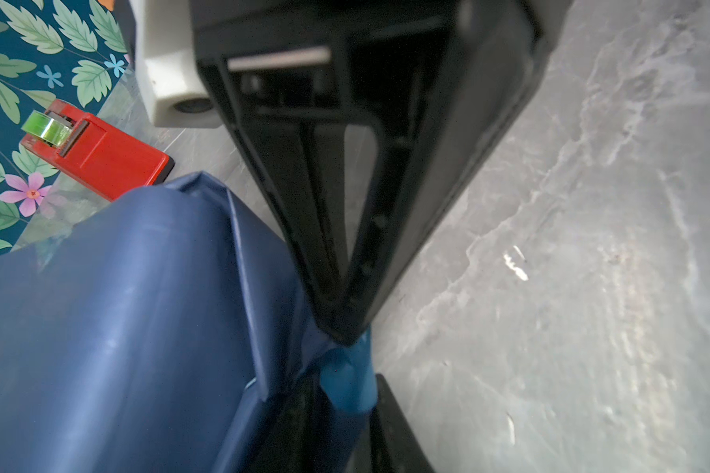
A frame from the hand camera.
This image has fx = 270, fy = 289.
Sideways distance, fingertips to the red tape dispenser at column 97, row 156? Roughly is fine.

Just about 20 cm left.

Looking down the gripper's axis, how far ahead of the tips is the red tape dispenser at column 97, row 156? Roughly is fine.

Something like 16 cm.

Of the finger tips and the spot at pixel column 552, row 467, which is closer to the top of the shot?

The finger tips are nearer the top of the shot than the spot at pixel column 552, row 467.

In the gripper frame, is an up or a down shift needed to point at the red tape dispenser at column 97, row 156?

It's up.

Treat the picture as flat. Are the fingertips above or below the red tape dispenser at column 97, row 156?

The fingertips appear below the red tape dispenser at column 97, row 156 in the picture.

